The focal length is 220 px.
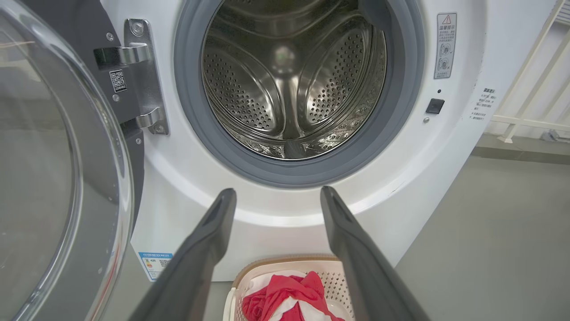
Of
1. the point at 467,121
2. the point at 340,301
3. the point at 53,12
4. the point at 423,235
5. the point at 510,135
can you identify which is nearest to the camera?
the point at 53,12

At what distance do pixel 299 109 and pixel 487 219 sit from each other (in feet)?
2.712

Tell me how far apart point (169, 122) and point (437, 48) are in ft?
1.226

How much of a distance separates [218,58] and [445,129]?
1.735 ft

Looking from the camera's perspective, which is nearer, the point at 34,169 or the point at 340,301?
the point at 34,169

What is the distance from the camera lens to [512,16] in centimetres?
24.6

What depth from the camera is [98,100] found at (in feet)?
0.425

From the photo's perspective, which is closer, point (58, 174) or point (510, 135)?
point (58, 174)

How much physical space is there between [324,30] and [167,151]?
443mm

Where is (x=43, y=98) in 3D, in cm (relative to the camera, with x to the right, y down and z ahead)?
(-17.9, -4.2, 15.7)

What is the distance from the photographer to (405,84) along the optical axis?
299 millimetres

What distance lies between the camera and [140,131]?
0.265m

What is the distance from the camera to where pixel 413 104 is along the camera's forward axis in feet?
1.038

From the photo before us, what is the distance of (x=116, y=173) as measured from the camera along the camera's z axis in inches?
6.06

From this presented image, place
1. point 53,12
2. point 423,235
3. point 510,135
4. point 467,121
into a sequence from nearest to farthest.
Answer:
point 53,12 < point 467,121 < point 423,235 < point 510,135

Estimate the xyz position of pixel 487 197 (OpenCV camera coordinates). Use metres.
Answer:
(0.872, 0.182, 0.894)

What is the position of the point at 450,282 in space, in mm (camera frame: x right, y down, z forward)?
(459, 347, 573)

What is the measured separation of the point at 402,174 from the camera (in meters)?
0.379

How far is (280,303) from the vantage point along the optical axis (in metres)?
0.356

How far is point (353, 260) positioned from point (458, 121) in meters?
0.358

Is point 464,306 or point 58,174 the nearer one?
point 58,174

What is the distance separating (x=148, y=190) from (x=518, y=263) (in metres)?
1.028

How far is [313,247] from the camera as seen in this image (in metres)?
0.456
